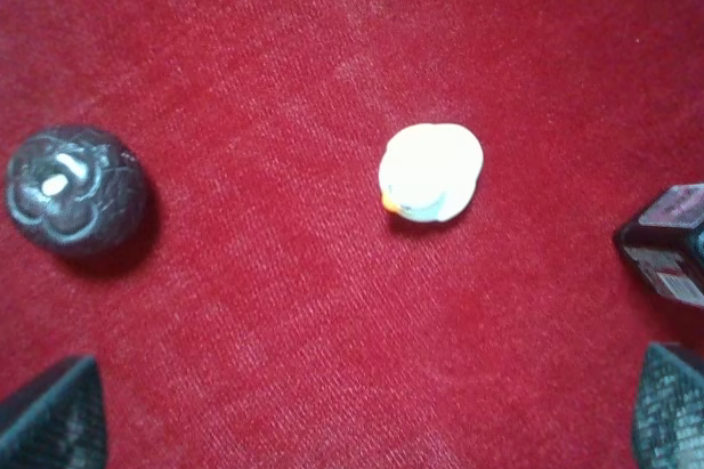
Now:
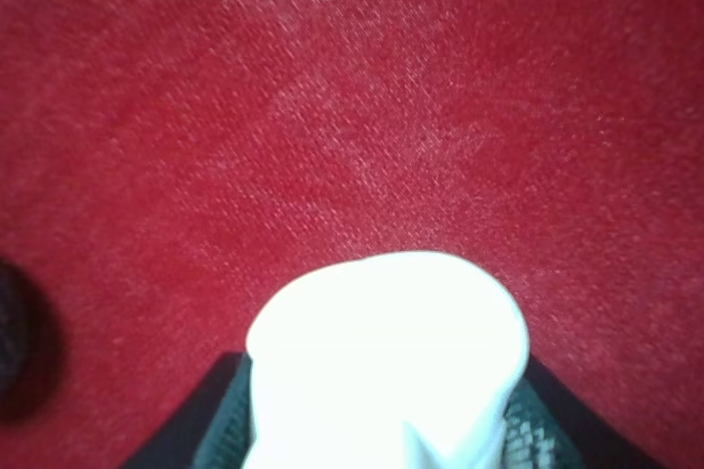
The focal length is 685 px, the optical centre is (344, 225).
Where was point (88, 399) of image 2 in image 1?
[172, 265]
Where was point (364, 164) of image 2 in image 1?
[393, 118]
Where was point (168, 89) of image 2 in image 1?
[265, 51]
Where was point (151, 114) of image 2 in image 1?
[250, 67]
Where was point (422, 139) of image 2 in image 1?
[433, 106]
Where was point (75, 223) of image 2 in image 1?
[184, 135]
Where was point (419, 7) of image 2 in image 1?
[440, 20]
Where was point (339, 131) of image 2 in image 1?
[379, 94]
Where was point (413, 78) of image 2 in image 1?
[432, 65]
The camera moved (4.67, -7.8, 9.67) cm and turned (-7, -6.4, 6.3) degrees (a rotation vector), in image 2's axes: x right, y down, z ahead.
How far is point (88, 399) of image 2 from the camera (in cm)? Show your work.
In image 1: (172, 265)
Lens distortion: small
Corrected for the turn = (172, 265) rotated by (7, 6.4, -6.3) degrees = (252, 195)
Shift in y = 195 - 399 = -204 px
Pixels from centre = 195 - 225 = -30 px
Depth = (focal length * move down - pixels from centre * move ahead) / shift = (685 * (-7.8) - (-30) * 9.67) / (-204) = (-5343 - (-290.1)) / (-204) = -5052.9 / (-204) = 24.8 cm
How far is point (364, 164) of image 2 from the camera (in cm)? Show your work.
In image 1: (393, 118)
Lens distortion: small
Corrected for the turn = (393, 118) rotated by (7, 6.4, -6.3) degrees = (456, 19)
Shift in y = 19 - 164 = -145 px
Pixels from centre = 19 - 225 = -206 px
Depth = (focal length * move down - pixels from centre * move ahead) / shift = (685 * (-7.8) - (-206) * 9.67) / (-145) = (-5343 - (-1992.02)) / (-145) = -3350.98 / (-145) = 23.1 cm
